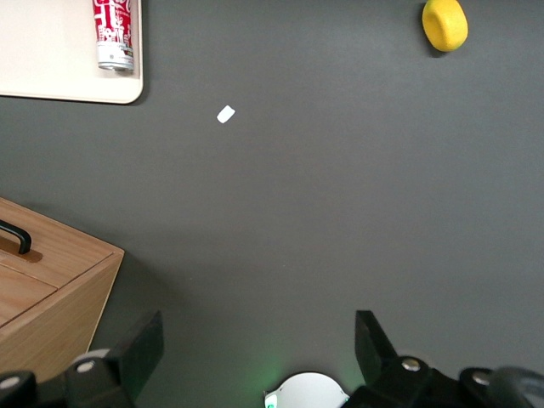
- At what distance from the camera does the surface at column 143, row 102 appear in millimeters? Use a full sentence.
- Along the camera's viewing axis, the surface at column 143, row 102 is 553 mm out.
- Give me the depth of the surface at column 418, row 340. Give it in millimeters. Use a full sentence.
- From the viewpoint of this photo, the surface at column 418, row 340 is 642 mm away.
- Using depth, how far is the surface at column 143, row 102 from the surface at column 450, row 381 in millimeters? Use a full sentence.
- Measured in 3D, the distance from the surface at column 143, row 102 to the surface at column 450, row 381 is 580 mm.
